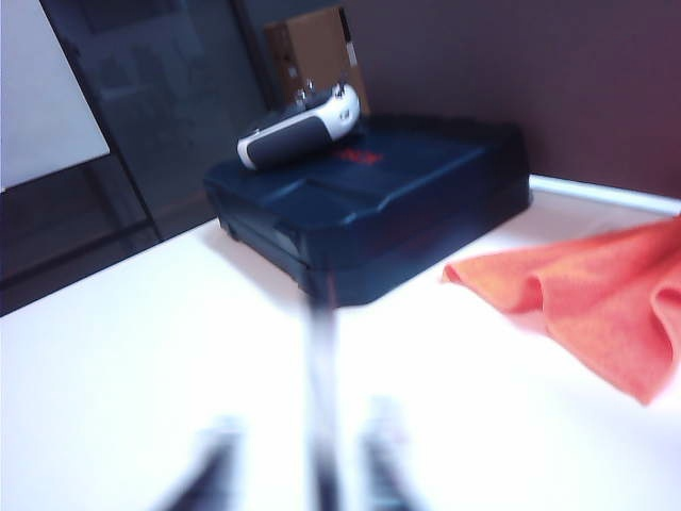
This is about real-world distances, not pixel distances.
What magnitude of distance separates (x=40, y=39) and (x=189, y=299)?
187.1 cm

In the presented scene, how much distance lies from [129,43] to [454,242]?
2.422 meters

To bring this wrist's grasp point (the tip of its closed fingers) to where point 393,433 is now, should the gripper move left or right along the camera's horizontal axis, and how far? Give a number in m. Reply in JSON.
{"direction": "right", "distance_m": 0.039}

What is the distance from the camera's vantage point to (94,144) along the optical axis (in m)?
2.072

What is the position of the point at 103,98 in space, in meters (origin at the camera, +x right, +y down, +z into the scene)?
(-1.170, -0.749, 2.344)

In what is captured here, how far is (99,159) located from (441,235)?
2.116m

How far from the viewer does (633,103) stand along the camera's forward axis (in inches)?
16.34

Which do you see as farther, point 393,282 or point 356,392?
point 393,282

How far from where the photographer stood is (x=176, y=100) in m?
2.549

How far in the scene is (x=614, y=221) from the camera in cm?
46.1

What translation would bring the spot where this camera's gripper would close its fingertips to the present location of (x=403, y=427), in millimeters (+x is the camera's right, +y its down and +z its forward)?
(46, 76, 220)

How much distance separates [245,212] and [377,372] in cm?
27.8

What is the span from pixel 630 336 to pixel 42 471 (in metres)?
0.440

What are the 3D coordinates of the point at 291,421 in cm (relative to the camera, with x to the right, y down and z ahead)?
(-4.0, 12.0, 34.7)

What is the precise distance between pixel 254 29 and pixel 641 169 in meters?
2.621

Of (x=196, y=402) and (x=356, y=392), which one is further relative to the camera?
(x=196, y=402)

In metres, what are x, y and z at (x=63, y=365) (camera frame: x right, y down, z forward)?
(-0.291, 0.115, 0.500)

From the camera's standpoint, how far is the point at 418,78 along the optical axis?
0.620 meters

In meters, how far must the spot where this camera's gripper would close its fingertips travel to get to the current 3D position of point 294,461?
0.242

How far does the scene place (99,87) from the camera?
2320 mm

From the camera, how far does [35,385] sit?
0.482 metres

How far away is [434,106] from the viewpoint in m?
0.621

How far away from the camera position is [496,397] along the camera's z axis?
0.317m

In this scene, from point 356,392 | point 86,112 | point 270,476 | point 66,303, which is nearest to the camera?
point 270,476

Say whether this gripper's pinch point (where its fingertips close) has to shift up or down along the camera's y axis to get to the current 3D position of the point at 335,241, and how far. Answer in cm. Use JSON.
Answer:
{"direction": "up", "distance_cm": 4.8}

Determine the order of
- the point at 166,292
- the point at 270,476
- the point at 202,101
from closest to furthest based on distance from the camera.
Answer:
the point at 270,476 → the point at 166,292 → the point at 202,101
